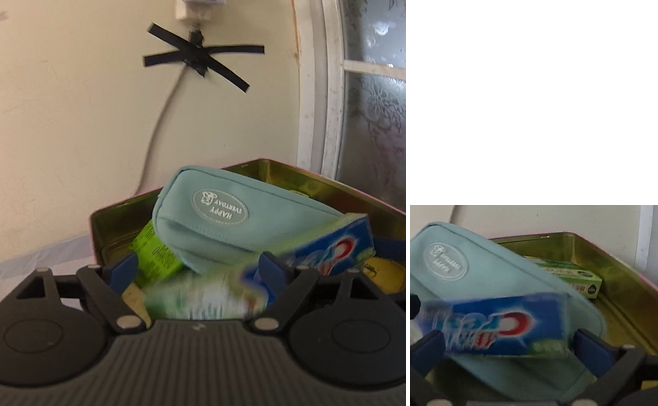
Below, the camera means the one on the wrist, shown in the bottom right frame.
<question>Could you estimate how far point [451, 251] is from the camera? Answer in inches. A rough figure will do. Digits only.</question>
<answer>9</answer>
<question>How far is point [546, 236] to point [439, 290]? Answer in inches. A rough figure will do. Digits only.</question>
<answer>8</answer>
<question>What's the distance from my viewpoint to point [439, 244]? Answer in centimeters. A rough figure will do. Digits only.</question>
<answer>23</answer>
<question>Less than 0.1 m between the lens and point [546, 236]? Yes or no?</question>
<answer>No</answer>
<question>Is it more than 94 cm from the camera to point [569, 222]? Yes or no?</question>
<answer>No</answer>
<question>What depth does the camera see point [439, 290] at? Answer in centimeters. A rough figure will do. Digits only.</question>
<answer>21</answer>
